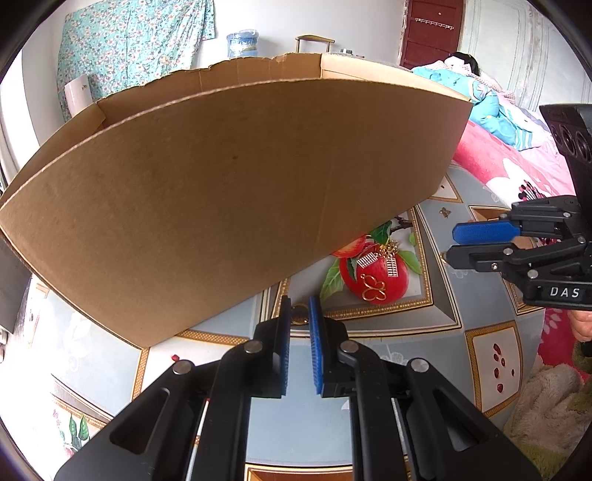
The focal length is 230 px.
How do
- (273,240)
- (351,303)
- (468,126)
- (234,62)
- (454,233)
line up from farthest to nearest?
(468,126) > (234,62) > (454,233) > (351,303) > (273,240)

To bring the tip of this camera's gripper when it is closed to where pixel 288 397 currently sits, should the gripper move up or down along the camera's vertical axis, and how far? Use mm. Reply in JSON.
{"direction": "down", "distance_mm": 40}

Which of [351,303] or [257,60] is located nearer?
[351,303]

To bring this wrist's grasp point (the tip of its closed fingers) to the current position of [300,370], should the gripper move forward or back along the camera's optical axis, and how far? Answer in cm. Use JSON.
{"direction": "back", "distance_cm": 2.2}

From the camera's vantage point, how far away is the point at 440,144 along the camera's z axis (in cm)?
13.5

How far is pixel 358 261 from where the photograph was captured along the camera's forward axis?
0.15 meters

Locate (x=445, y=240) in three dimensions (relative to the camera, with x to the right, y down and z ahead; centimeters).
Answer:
(13.1, -0.8, 17.0)

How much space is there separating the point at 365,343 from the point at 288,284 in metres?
0.06

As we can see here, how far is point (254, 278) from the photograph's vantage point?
12.0 centimetres

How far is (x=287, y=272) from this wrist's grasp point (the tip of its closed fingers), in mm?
23

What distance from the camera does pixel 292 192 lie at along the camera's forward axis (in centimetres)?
8.8

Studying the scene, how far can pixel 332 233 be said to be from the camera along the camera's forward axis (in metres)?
0.13

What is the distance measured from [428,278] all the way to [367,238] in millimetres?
56

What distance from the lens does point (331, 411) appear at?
3.68 inches

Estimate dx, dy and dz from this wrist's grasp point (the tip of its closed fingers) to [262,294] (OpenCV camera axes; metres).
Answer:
(-0.020, -0.007, 0.005)

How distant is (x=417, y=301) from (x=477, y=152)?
1.092 feet

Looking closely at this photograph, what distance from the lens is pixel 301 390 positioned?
101 millimetres

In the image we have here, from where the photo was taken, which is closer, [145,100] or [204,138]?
[204,138]

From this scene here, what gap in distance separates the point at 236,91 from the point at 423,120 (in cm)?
10.6

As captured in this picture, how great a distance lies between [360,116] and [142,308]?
0.12m

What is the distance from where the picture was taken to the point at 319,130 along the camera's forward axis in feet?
0.23

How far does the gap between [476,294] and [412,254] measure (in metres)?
0.07

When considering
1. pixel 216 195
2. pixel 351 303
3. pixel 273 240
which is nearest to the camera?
pixel 216 195

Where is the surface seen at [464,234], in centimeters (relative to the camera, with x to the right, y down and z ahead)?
(13.5, -1.3, 14.6)

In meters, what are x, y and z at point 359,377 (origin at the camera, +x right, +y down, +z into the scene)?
(0.020, 0.041, 0.063)

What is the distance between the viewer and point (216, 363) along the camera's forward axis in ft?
0.24

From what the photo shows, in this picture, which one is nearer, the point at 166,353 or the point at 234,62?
the point at 166,353
